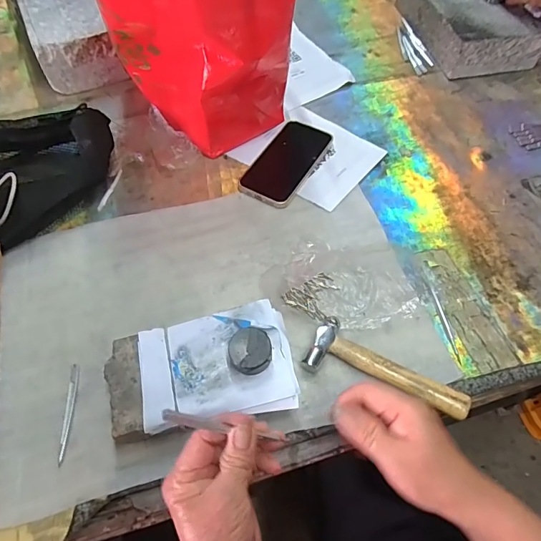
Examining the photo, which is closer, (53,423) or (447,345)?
(53,423)

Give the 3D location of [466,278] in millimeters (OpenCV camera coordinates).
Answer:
(227, 9, 478)

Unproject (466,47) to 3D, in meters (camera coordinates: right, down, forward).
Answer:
(0.291, -0.331, 0.615)

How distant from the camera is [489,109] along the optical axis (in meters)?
0.619

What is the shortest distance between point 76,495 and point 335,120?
54.5 cm

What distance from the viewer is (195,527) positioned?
0.870 feet

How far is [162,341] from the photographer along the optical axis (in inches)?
15.35

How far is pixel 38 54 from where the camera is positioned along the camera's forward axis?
555 mm

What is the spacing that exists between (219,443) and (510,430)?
861 mm

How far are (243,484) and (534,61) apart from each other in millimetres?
758

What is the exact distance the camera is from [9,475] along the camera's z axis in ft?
1.186

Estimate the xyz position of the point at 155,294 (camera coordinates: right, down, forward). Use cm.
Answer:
(-12.7, 2.6, 45.7)

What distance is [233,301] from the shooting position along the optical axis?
457 millimetres

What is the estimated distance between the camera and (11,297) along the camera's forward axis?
0.451m

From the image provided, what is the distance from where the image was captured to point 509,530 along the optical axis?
27.1cm

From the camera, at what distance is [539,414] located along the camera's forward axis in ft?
2.836

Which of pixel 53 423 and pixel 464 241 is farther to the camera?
pixel 464 241

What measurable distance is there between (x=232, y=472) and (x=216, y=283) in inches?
8.83

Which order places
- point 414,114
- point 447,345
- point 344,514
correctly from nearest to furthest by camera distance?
point 447,345
point 344,514
point 414,114

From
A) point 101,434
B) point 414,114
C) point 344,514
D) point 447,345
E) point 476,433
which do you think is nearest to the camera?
point 101,434

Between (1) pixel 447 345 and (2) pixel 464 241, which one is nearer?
(1) pixel 447 345

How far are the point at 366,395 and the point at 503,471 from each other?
0.761 metres

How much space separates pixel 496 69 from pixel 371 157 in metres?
0.292
